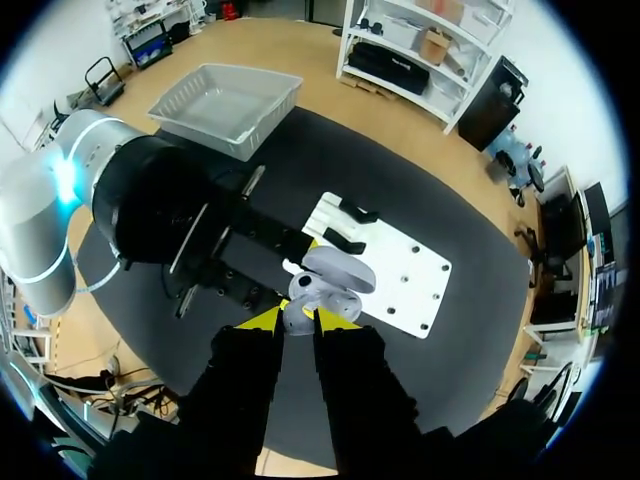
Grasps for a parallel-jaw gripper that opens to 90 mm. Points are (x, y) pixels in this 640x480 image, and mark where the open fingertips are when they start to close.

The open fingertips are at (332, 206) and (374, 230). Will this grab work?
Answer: Yes

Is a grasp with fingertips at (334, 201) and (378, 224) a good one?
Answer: Yes

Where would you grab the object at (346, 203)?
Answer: [[350, 225], [359, 206]]

